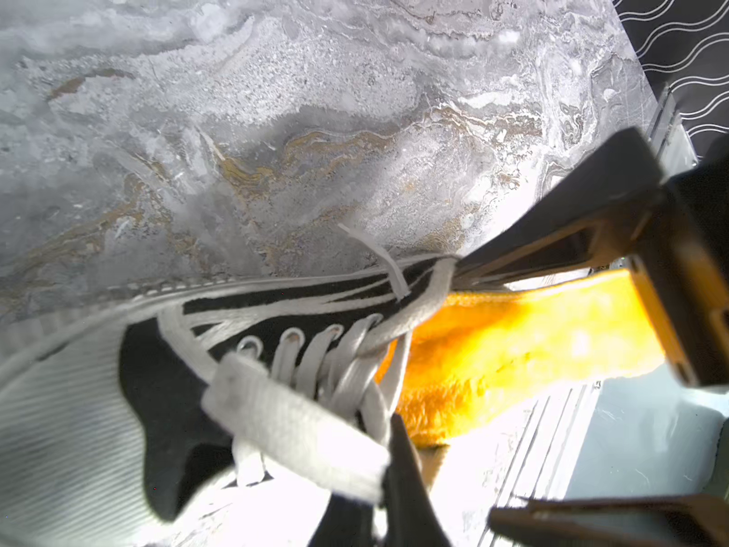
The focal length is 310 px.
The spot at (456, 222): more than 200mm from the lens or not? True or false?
True
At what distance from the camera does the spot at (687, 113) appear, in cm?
Around 40.7cm
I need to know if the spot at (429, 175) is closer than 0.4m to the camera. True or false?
True
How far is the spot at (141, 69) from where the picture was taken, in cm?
Around 16.3cm
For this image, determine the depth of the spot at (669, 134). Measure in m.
Around 0.400m
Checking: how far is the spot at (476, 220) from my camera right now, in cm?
Around 26.4cm
